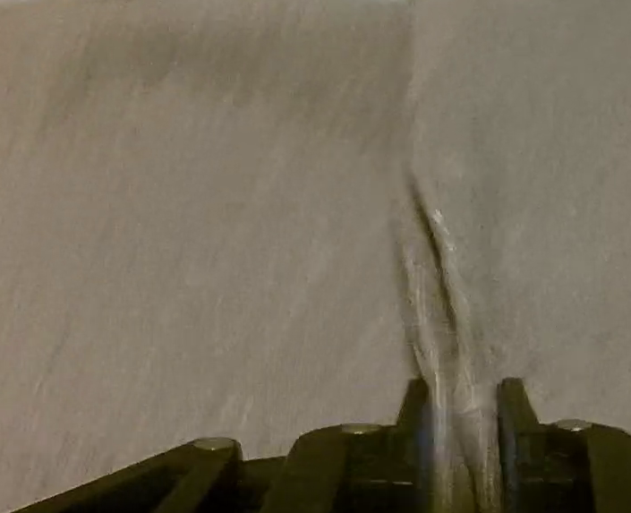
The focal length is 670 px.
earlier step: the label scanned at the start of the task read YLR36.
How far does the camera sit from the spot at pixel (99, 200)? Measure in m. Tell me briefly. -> Roughly 0.196 metres from the viewpoint.
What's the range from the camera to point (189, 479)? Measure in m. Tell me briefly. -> It's about 0.088 metres away.
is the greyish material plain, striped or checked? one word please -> plain
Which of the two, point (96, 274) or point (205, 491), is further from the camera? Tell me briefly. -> I think point (96, 274).
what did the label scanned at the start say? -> it said YLR36
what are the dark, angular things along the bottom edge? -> they look like the jaws of the robot's gripper.
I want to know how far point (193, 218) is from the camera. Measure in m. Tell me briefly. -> About 0.193 metres.
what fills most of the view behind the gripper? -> a greyish-beige fabric-like surface
